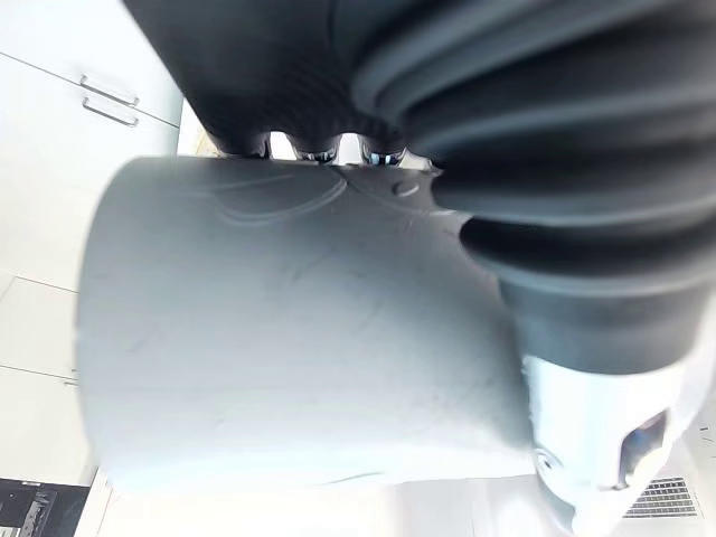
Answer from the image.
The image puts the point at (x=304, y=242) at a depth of 8 centimetres.
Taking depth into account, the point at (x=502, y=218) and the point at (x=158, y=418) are 8 centimetres apart.
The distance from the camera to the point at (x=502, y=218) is 6 centimetres.
